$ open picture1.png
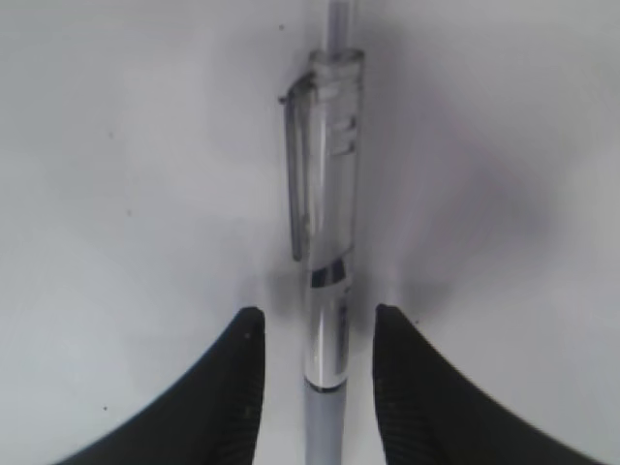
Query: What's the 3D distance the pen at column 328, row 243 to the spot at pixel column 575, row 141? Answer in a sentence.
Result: They're about 5.6 cm apart.
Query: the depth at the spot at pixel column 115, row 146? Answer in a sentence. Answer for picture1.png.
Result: It's 10.3 cm away.
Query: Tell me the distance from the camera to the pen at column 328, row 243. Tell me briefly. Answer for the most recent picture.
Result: Around 10.5 cm.
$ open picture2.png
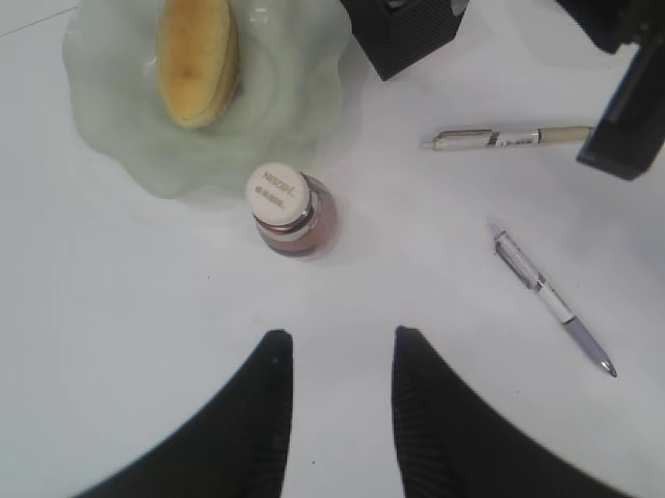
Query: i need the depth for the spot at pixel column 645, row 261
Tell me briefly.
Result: Around 40.7 cm.
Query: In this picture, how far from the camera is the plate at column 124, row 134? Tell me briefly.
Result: Around 40.1 cm.
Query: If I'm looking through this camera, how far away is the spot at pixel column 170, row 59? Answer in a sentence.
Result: Its depth is about 37.4 cm.
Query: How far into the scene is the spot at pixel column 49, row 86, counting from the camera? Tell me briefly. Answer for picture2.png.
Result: 44.6 cm.
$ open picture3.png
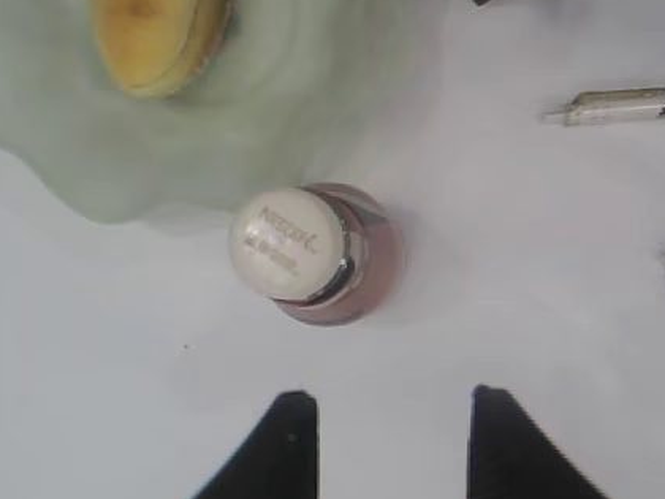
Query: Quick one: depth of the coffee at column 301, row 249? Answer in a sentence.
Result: It's roughly 21.7 cm from the lens.
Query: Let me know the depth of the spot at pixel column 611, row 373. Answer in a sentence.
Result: Its depth is about 36.1 cm.
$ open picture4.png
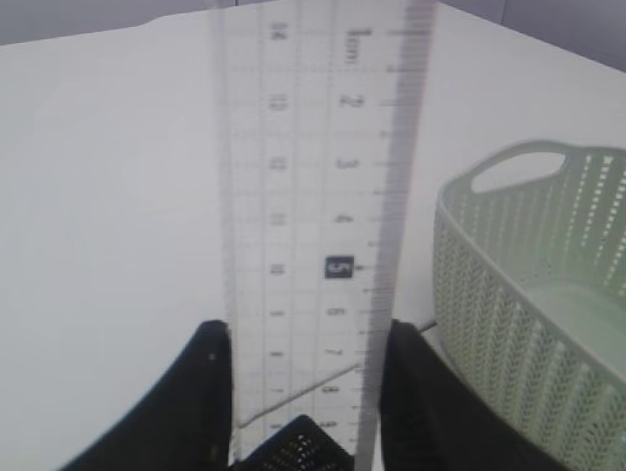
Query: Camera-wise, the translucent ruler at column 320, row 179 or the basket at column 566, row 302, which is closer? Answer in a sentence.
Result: It's the translucent ruler.
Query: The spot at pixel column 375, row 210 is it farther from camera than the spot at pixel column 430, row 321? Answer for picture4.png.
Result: No.
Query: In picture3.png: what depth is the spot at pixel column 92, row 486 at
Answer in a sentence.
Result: It's roughly 39.4 cm from the lens.
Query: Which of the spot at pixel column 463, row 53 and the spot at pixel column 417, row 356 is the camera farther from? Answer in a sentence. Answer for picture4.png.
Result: The spot at pixel column 463, row 53 is further away.
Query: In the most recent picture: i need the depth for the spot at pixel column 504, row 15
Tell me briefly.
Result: Estimated at 96.9 cm.
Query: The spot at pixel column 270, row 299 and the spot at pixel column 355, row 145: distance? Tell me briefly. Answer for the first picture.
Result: Somewhere around 4.7 cm.
